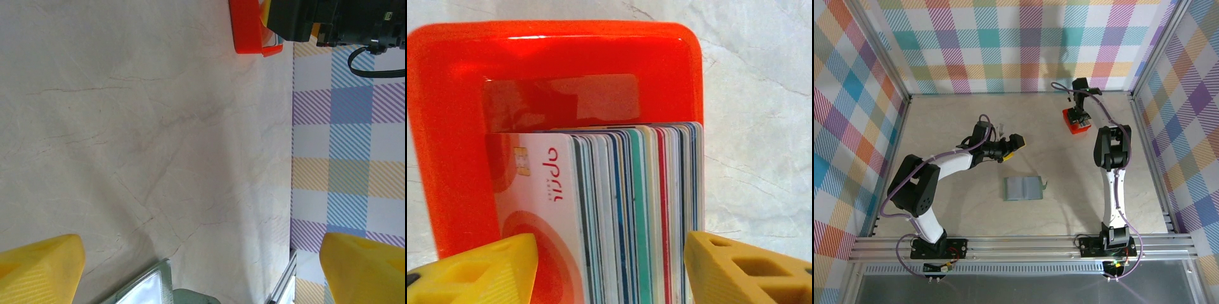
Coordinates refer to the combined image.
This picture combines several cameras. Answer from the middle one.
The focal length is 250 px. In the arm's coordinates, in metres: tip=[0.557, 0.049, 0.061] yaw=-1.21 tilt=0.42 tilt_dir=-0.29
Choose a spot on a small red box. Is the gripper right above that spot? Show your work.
Small red box: pixel (463, 127)
Going straight down, the gripper lands at: (610, 246)
Gap right in the image ≈ -0.054 m
Gap up in the image ≈ 0.045 m
Image right, in the arm's axes = (cos(yaw), sin(yaw)) = (cos(-1.21), sin(-1.21)) = (0.353, -0.936)
Image up, in the arm's axes = (-sin(yaw), cos(yaw)) = (0.936, 0.353)
Move = gap right × image right + gap up × image up = -0.054 × (0.353, -0.936) + 0.045 × (0.936, 0.353) = (0.023, 0.066) m
Target = tip + move = (0.557, 0.049) + (0.023, 0.066) = (0.580, 0.115) m
Length of the move = √(0.023² + 0.066²) = 0.070 m
Lined up (within 0.02 m)? 0.070 ≥ 0.02, so no
